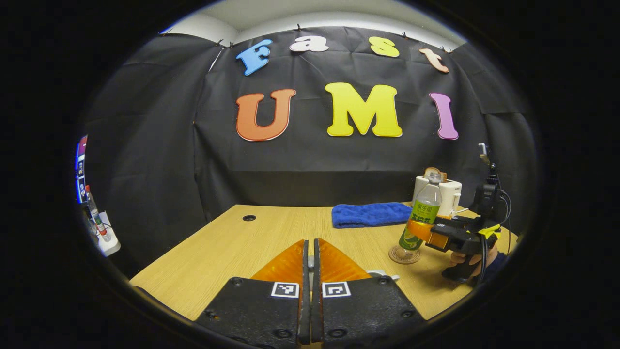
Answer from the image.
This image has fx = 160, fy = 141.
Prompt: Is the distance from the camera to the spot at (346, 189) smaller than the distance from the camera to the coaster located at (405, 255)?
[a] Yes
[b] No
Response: b

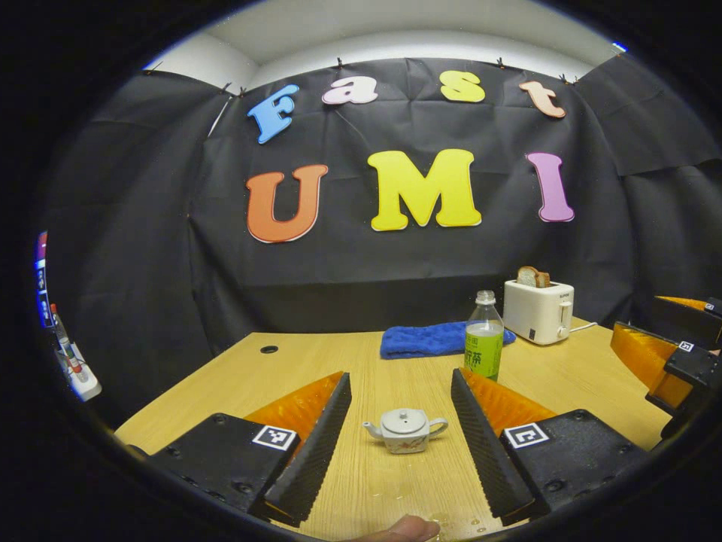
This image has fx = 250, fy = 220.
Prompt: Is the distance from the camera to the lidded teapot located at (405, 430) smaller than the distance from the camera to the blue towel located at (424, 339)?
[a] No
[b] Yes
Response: b

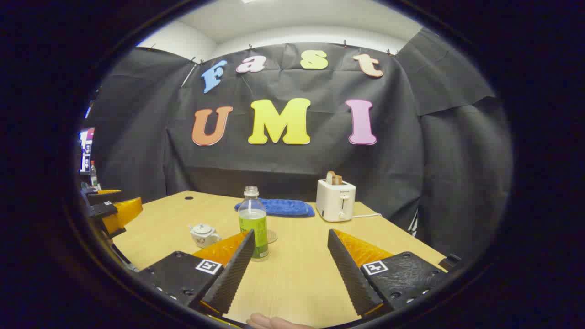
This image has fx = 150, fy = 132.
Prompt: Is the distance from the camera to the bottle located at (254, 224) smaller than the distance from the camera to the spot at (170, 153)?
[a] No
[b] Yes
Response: b

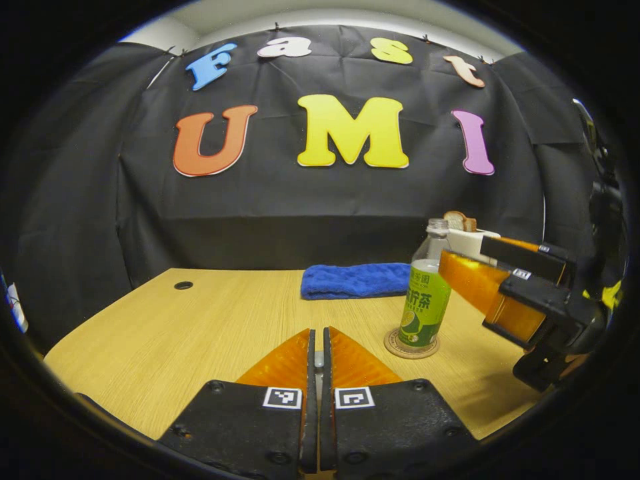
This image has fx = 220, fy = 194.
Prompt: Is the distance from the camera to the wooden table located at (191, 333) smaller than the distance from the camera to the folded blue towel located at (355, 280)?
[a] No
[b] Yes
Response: b

